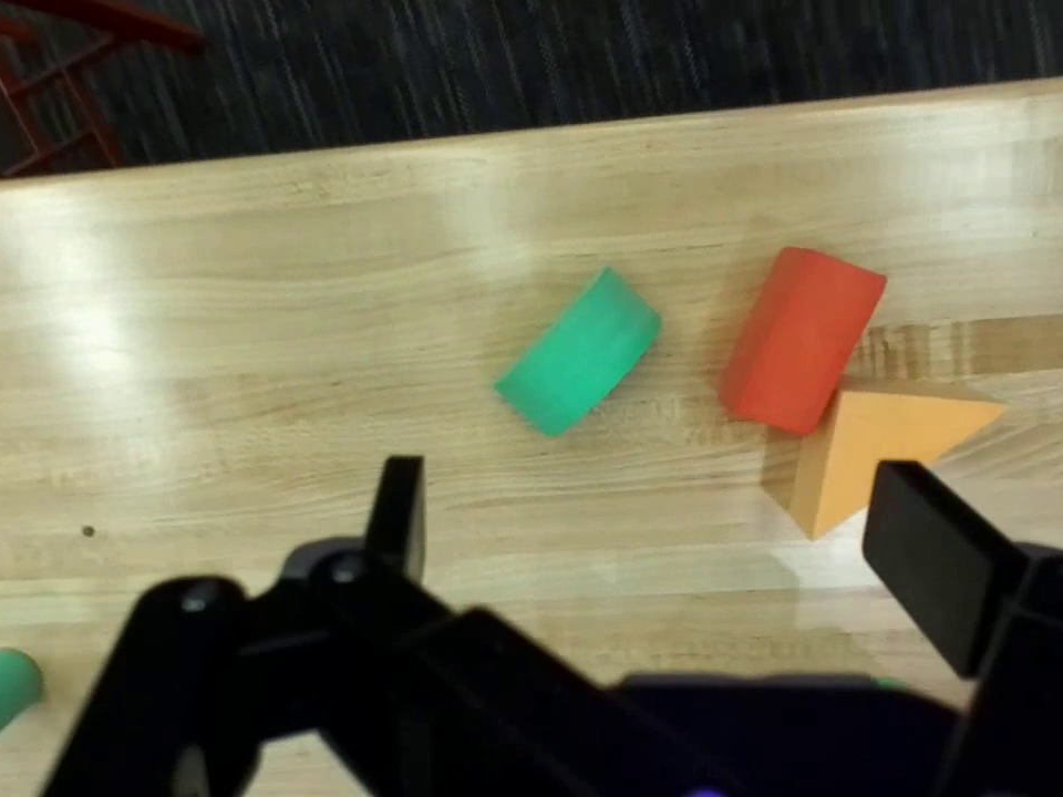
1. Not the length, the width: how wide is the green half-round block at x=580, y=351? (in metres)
0.039
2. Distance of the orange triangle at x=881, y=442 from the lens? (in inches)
14.1
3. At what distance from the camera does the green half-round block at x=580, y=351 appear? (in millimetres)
354
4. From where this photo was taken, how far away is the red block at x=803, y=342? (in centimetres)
34.8
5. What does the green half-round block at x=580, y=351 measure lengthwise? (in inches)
3.0
